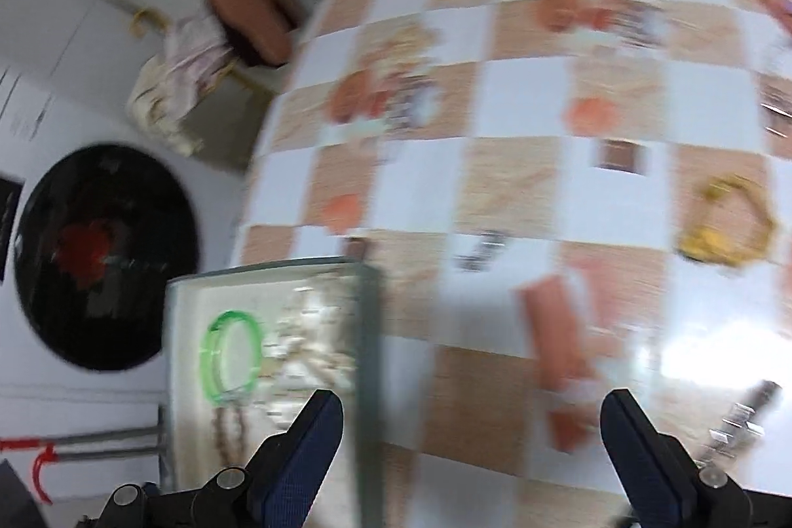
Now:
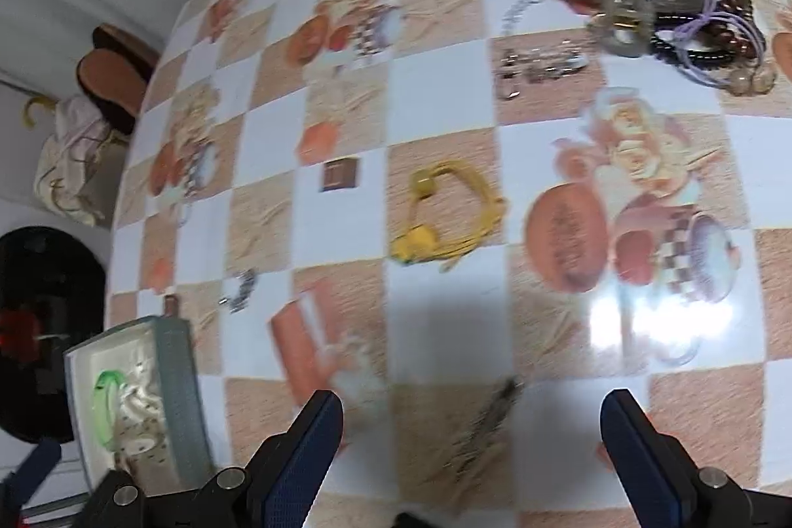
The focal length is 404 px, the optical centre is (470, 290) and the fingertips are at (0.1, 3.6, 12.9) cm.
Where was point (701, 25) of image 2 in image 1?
out of view
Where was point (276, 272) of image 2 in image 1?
[535, 240]
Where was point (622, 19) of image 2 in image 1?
out of view
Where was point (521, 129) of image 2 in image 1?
[786, 164]
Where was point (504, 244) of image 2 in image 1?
[772, 262]
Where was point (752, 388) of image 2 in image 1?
out of view
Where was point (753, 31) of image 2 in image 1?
out of view
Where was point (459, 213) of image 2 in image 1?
[740, 226]
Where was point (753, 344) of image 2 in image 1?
out of view
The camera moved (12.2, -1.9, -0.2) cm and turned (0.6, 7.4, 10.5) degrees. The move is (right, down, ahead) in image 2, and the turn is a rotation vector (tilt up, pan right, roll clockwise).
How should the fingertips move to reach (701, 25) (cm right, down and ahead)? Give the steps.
Match in image 1: out of view, so can't triangulate
Estimated depth ≈ 16.2 cm
Right of the camera ≈ 13.0 cm
Down from the camera ≈ -14.9 cm
Offset = (right, down, depth) - fingertips = (13.0, -14.9, 16.2) - (0.1, 3.6, 12.9) = (12.9, -18.5, 3.3) cm
Between the fingers? no
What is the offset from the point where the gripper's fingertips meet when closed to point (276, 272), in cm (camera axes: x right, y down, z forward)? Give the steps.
Match in image 1: (535, 240)
Lens distortion: too large to triangulate
Estimated depth ≈ 23.0 cm
Right of the camera ≈ -12.0 cm
Down from the camera ≈ -1.1 cm
Offset = (right, down, depth) - fingertips = (-12.0, -1.1, 23.0) - (0.1, 3.6, 12.9) = (-12.1, -4.7, 10.1) cm
Between the fingers? no
